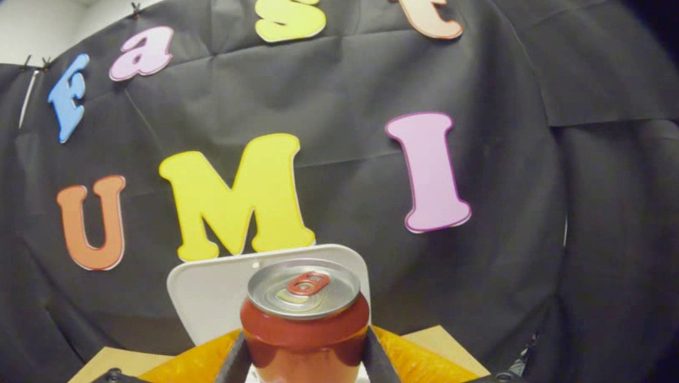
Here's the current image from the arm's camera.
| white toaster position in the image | not in the image |
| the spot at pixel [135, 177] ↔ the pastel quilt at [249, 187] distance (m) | not visible |
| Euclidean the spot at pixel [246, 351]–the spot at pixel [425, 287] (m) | 0.624 |
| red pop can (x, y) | [305, 347] |
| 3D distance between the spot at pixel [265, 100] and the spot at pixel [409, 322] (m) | 0.759 |
